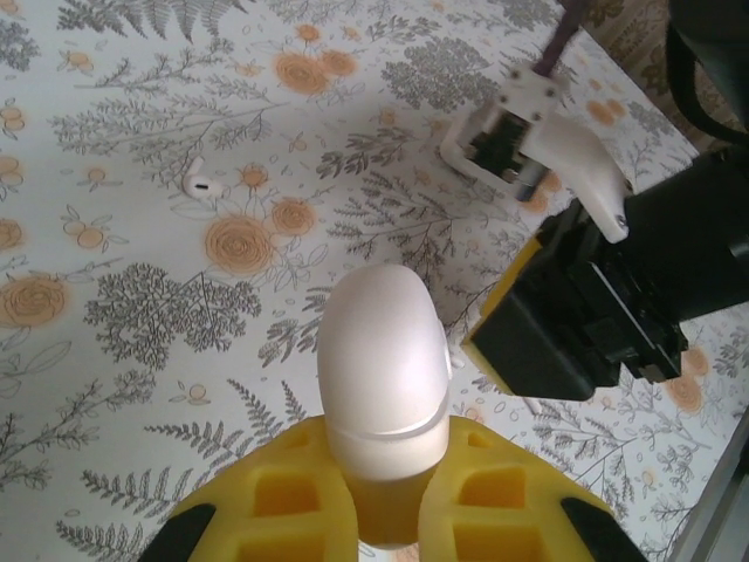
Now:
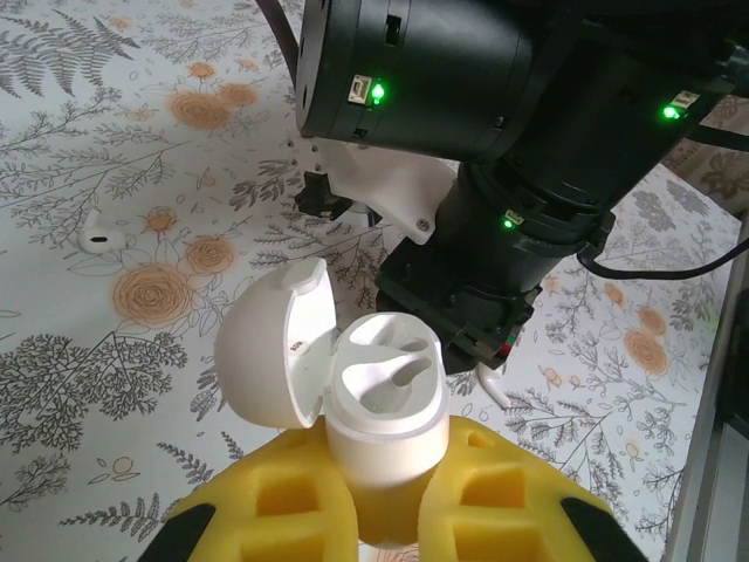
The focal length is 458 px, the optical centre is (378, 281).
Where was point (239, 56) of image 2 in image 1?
[344, 23]
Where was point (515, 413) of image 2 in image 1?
[543, 420]
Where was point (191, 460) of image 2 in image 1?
[253, 400]
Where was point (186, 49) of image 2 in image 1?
[297, 9]
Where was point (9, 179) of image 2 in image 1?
[131, 116]
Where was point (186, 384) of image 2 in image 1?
[257, 332]
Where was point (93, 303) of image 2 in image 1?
[188, 244]
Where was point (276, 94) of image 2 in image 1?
[374, 67]
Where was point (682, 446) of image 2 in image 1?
[698, 486]
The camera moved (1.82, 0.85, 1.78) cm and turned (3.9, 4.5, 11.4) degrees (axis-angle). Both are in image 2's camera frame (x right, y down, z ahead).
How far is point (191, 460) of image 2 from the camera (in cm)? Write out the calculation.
In image 1: (253, 400)
Lens distortion: small
Corrected for the turn = (253, 400) rotated by (-3.9, -4.5, -11.4) degrees = (241, 464)
Parallax in x = 241 - 191 = 50 px
Pixels from centre = 241 - 378 = -137 px
Depth = (focal length * move right - pixels from centre * move ahead) / parallax = (458 * 1.82 - (-137) * 1.78) / 50 = (833.56 - (-243.86)) / 50 = 1077.42 / 50 = 21.5 cm
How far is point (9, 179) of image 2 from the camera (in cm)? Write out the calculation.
In image 1: (131, 116)
Lens distortion: small
Corrected for the turn = (131, 116) rotated by (-3.9, -4.5, -11.4) degrees = (62, 200)
Parallax in x = 62 - 9 = 53 px
Pixels from centre = 62 - 378 = -316 px
Depth = (focal length * move right - pixels from centre * move ahead) / parallax = (458 * 1.82 - (-316) * 1.78) / 53 = (833.56 - (-562.48)) / 53 = 1396.04 / 53 = 26.3 cm
